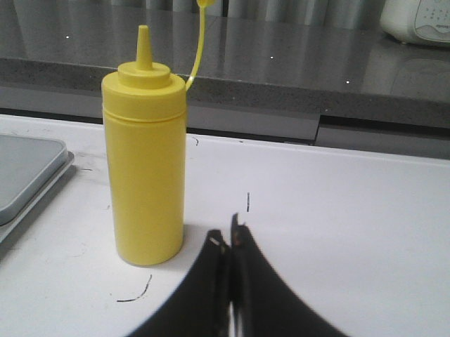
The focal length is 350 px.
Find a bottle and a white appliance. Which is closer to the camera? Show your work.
Bottle: pixel (144, 165), depth ~ 25.6 cm
White appliance: pixel (416, 20), depth ~ 79.7 cm
Compare the depths: 25.6 < 79.7
Answer: bottle
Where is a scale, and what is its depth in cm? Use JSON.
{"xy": [28, 172], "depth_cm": 35.9}
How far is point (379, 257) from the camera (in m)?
0.34
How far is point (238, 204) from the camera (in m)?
0.40
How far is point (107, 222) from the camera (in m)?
0.36
